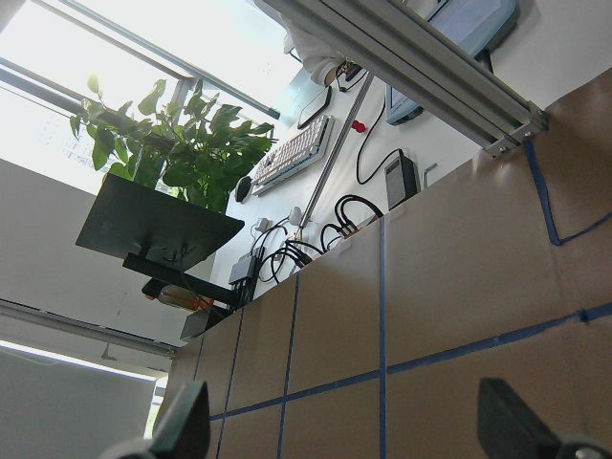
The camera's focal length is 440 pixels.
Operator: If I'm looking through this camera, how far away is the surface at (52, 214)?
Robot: 2440 mm.
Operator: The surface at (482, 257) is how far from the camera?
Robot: 491 mm.
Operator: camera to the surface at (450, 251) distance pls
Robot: 533 mm.
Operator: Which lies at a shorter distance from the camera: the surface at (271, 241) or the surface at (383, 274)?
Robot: The surface at (383, 274).
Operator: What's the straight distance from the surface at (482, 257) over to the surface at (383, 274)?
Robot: 165 mm.
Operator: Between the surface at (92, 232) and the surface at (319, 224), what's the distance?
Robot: 608 mm.
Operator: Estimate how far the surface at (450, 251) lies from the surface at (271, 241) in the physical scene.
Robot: 745 mm.
